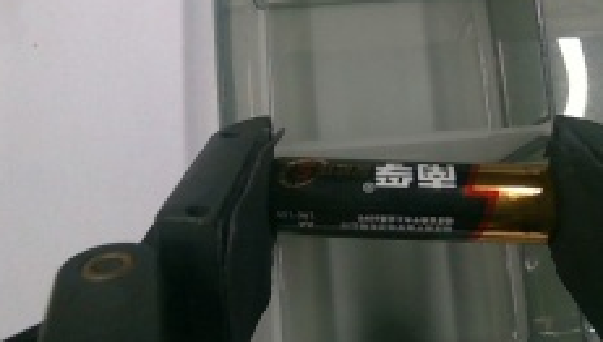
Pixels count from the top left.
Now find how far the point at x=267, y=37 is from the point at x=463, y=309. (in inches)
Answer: about 3.5 in
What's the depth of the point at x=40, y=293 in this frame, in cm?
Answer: about 15.6 cm
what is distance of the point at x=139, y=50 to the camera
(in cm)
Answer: about 16.1 cm
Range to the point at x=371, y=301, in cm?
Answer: about 14.6 cm
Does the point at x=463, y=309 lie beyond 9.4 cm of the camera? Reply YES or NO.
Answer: YES
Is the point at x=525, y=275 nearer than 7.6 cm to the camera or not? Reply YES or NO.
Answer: NO
